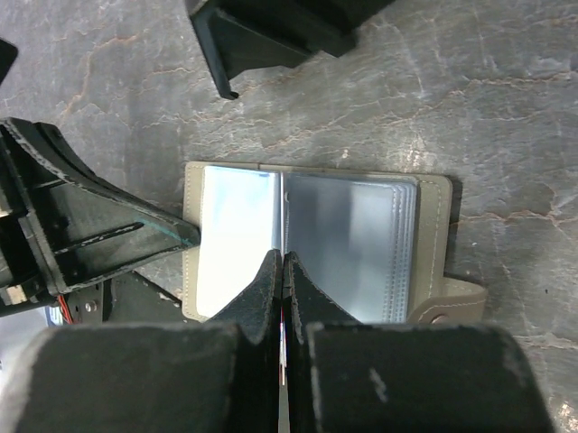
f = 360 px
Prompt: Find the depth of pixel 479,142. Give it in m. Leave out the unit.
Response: 0.133

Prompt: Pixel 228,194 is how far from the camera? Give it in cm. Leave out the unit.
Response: 20.7

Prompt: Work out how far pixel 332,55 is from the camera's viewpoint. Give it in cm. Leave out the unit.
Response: 16.6

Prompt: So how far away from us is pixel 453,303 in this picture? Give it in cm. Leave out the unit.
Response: 12.8

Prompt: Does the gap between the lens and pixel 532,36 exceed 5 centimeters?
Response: Yes.

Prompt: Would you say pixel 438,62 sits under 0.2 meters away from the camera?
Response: Yes.

